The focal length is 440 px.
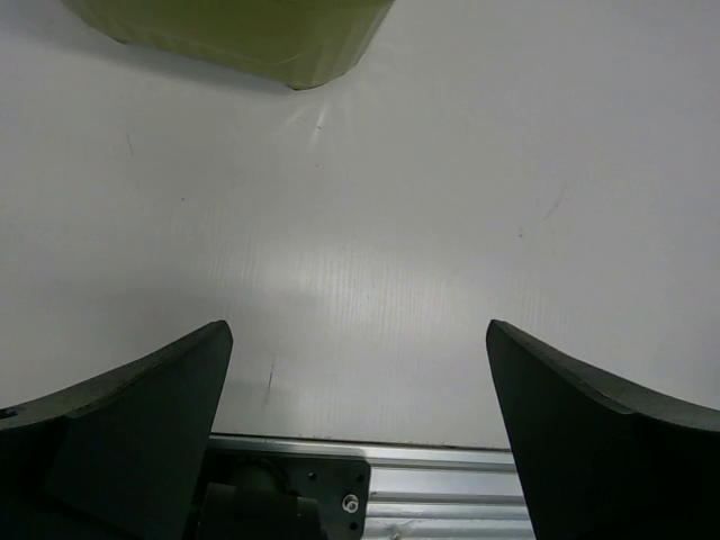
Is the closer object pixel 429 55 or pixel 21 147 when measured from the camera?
pixel 21 147

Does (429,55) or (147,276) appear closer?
(147,276)

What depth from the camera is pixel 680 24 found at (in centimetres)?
45.7

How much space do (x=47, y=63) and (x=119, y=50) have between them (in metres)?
0.05

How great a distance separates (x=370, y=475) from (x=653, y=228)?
1.219ft

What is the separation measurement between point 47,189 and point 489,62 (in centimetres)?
39.1

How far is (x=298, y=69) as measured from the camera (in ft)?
1.06

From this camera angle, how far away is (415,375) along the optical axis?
0.39 meters

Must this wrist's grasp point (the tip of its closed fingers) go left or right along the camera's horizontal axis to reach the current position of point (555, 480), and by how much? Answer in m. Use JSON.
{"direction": "right", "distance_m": 0.045}

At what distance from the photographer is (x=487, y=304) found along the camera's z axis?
40.8 centimetres

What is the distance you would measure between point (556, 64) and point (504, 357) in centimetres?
40.0

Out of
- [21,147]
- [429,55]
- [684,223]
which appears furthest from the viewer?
[684,223]

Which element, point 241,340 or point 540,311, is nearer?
point 241,340

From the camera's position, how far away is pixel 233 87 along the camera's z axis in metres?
0.36

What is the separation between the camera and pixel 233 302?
361 mm

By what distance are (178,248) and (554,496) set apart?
1.066ft

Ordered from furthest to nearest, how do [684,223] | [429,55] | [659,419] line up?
1. [684,223]
2. [429,55]
3. [659,419]

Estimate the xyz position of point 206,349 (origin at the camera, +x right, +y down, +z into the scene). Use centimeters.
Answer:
(-4.5, 2.1, 12.8)

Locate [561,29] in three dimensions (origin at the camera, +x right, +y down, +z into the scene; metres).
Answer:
(0.195, -0.241, 0.426)

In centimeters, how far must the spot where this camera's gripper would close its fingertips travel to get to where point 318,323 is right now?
22.9

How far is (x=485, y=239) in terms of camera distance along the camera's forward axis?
1.338 feet

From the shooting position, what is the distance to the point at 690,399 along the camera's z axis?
45.7cm

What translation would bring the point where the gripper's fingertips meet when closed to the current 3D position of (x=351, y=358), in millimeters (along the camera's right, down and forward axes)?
(-8, 53, 231)

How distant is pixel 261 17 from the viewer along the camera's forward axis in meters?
0.25

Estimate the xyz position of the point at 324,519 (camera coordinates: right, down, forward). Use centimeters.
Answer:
(-2.1, 13.5, 24.4)

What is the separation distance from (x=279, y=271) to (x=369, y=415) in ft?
0.48

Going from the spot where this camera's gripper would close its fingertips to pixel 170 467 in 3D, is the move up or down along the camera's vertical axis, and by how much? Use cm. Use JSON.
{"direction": "down", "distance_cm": 2.8}
